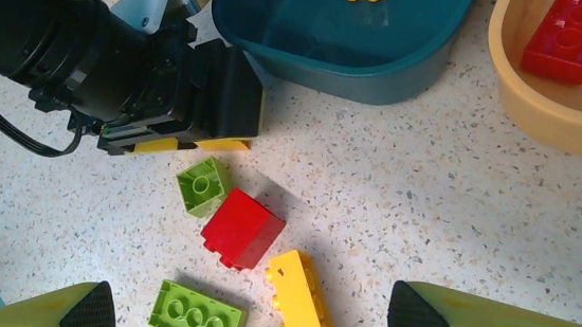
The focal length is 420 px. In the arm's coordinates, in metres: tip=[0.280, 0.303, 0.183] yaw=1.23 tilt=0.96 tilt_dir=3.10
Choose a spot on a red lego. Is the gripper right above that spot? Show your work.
Red lego: pixel (241, 230)
Going straight down, the gripper lands at: (368, 325)
Gap right in the image ≈ -0.064 m
Gap up in the image ≈ 0.056 m
Image right, in the arm's axes = (cos(yaw), sin(yaw)) = (cos(1.23), sin(1.23)) = (0.334, 0.942)
Image up, in the arm's axes = (-sin(yaw), cos(yaw)) = (-0.942, 0.334)
Move = gap right · image right + gap up · image up = -0.064 · (0.334, 0.942) + 0.056 · (-0.942, 0.334) = (-0.074, -0.042) m
Goal = tip + move = (0.280, 0.303) + (-0.074, -0.042) = (0.206, 0.261) m
Distance to move = √((-0.074)² + (-0.042)²) = 0.085 m
Lined up (within 0.02 m)? 0.085 ≥ 0.02, so no
